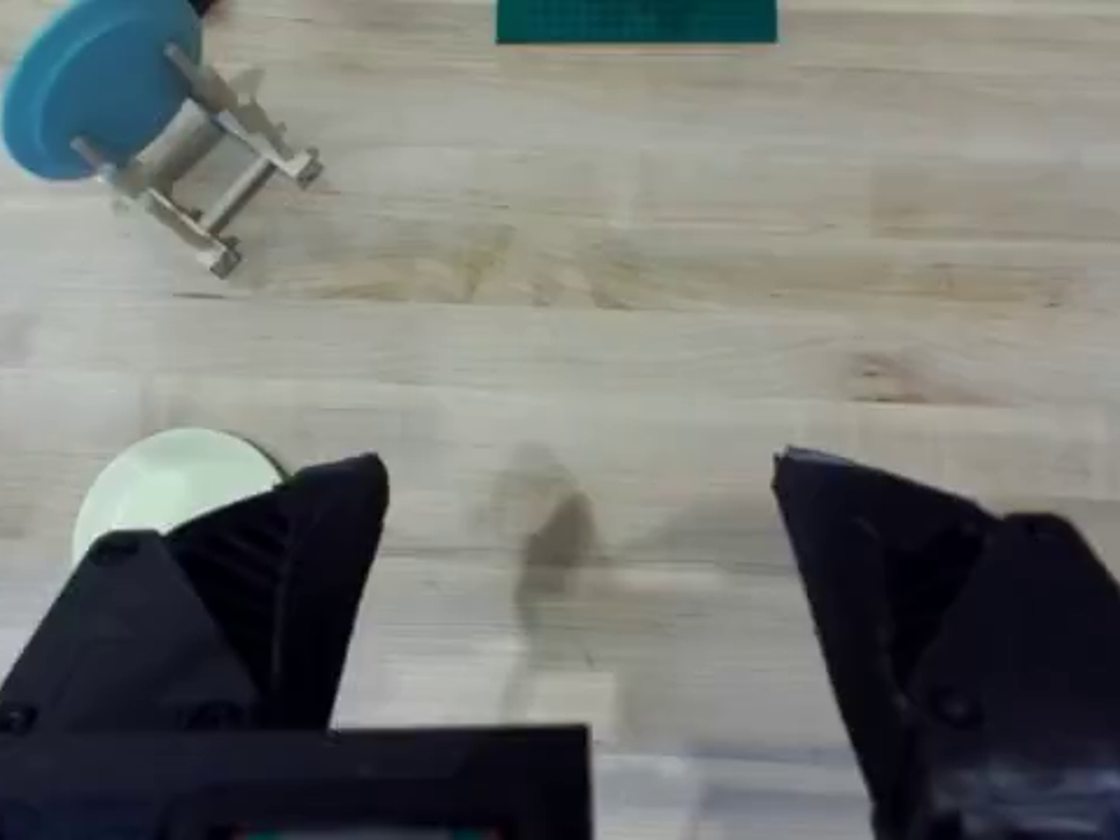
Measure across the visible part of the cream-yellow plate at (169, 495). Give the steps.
True span ≈ 9.8 cm
Opposite edges: (78, 517), (253, 445)
Span in the image = √((253 - 78)² + (517 - 445)²) = 189 px
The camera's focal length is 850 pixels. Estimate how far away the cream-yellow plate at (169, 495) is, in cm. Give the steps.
Distance = focal length × true span / span in the image = 850 × 9.8 / 189 = 44.1 cm
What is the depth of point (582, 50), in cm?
48.7
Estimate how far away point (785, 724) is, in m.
0.413
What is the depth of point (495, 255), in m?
0.465
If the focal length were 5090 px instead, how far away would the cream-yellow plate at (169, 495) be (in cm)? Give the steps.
Distance = focal length × true span / span in the image = 5090 × 9.8 / 189 = 263.9 cm
